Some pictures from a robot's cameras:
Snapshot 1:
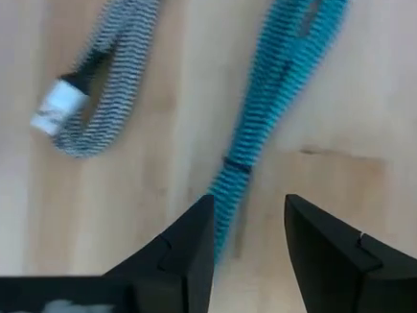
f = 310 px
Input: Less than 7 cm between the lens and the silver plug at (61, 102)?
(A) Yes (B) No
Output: B
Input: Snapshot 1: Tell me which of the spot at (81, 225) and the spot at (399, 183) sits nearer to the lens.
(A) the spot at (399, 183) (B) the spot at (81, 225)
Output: A
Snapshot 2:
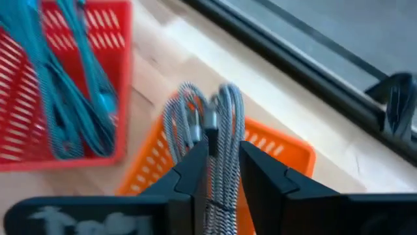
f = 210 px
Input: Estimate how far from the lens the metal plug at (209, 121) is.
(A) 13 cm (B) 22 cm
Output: A
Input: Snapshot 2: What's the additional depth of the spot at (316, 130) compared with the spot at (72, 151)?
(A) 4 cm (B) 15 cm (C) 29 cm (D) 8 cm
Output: A
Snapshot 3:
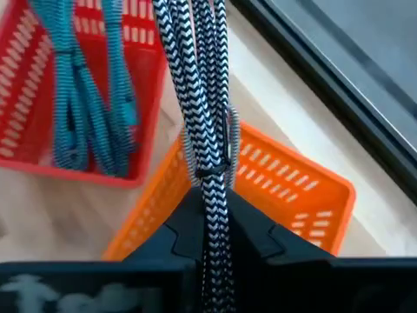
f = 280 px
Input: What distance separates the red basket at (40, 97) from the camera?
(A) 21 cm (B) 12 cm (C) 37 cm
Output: A
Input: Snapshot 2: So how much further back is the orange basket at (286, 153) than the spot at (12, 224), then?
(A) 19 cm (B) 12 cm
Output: B
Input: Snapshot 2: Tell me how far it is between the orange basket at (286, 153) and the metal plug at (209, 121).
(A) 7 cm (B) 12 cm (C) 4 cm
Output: A
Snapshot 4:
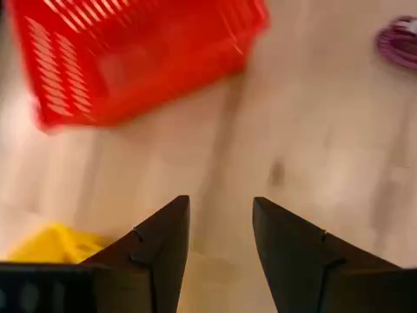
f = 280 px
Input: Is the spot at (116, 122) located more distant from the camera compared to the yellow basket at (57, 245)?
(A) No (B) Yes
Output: B
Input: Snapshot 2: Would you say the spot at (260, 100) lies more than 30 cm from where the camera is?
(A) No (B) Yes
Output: A
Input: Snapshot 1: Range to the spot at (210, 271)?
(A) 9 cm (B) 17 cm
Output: A
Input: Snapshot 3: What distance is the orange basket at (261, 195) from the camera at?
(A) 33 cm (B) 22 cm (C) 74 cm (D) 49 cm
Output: B
